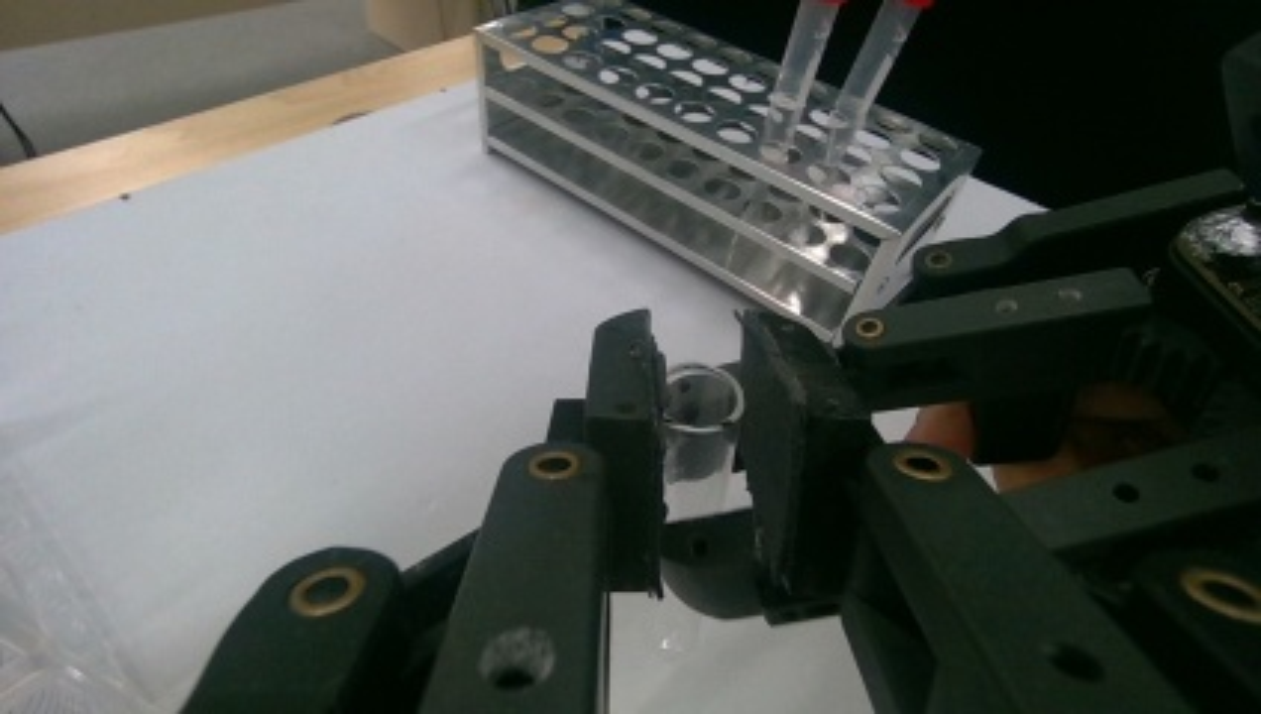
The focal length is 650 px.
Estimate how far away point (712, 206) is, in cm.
30.2
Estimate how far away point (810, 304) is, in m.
0.297
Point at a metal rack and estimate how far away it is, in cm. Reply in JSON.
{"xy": [623, 102], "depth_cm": 30.4}
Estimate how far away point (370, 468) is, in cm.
23.6
